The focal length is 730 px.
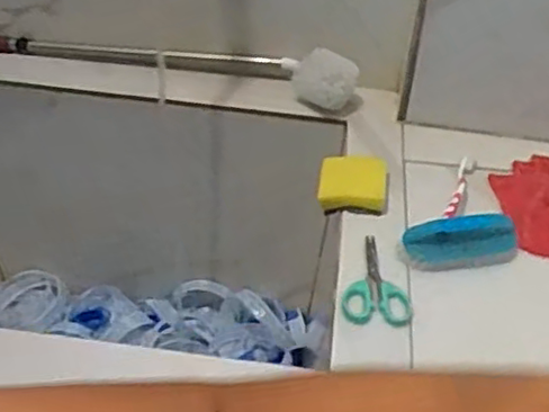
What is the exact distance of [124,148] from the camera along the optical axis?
1.05m

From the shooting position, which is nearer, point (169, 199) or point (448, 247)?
point (448, 247)

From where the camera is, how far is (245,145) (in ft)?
3.32

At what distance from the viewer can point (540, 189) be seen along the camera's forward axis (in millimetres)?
851

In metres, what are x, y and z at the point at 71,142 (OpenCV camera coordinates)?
(-0.291, -0.091, 1.046)

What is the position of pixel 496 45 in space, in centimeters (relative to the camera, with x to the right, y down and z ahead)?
(26.5, -19.1, 87.3)

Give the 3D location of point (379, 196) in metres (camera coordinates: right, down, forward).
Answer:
(0.116, -0.011, 0.808)

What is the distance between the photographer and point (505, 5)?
836 millimetres

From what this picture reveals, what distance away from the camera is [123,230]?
1.15 metres

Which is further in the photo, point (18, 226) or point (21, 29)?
point (18, 226)

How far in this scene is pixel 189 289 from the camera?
118.4 centimetres

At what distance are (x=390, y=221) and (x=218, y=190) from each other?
330mm

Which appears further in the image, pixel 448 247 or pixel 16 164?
pixel 16 164

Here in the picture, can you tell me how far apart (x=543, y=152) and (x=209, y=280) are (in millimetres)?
545

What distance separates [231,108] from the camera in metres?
0.96

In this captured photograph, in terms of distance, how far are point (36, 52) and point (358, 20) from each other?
45.2 cm

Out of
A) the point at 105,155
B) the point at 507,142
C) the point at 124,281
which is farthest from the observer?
the point at 124,281

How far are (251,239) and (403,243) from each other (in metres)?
0.39

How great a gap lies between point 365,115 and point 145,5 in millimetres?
336

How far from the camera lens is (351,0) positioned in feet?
3.28

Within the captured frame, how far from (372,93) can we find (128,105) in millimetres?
327

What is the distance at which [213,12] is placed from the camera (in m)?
1.00

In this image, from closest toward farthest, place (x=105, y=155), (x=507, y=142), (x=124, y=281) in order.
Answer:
1. (x=507, y=142)
2. (x=105, y=155)
3. (x=124, y=281)
